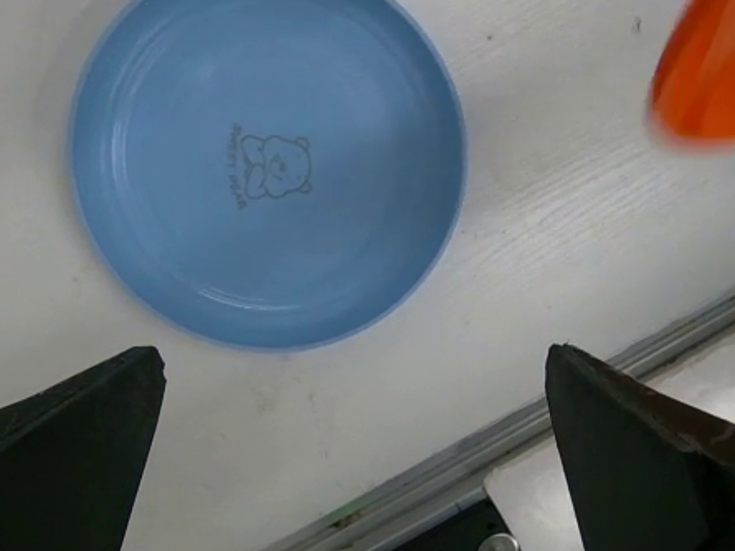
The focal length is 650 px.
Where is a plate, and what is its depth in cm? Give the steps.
Location: (268, 132)
Edge pixels: (126, 10), (408, 293)
Span in the image = √((408 - 126)² + (293 - 10)²) = 400 px
Real span ≈ 19.7 cm
Distance = focal length × real span / span in the image = 650 × 19.7 / 400 = 32.0 cm
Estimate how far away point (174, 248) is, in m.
0.34
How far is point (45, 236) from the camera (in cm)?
33.9
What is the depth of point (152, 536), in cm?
40.3
